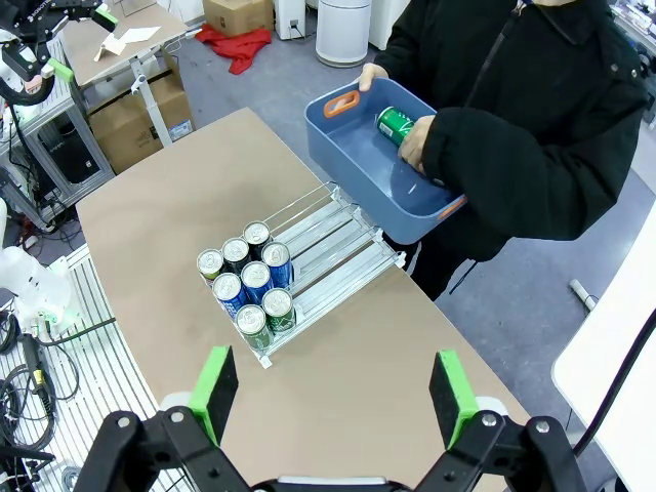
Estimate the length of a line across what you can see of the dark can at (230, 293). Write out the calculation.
True span ≈ 4.7 cm
Opposite edges: (220, 301), (242, 285)
Span in pixels = √((242 − 220)² + (301 − 285)²) = 27 px
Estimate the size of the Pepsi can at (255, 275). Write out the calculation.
True span ≈ 6.2 cm
Opposite edges: (250, 262), (263, 295)
Span in pixels = √((263 − 250)² + (295 − 262)²) = 35 px
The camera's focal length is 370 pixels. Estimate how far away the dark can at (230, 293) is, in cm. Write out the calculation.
Depth = focal length × true span ÷ span in pixels = 370 × 4.7 ÷ 27 = 64.4 cm
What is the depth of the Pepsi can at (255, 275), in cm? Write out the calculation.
Depth = focal length × true span ÷ span in pixels = 370 × 6.2 ÷ 35 = 65.5 cm
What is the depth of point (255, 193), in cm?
89.7
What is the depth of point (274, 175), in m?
0.92
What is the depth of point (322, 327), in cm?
74.3
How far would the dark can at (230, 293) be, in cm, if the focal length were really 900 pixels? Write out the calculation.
Depth = focal length × true span ÷ span in pixels = 900 × 4.7 ÷ 27 = 156.7 cm
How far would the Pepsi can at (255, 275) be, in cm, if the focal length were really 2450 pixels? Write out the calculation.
Depth = focal length × true span ÷ span in pixels = 2450 × 6.2 ÷ 35 = 434.0 cm
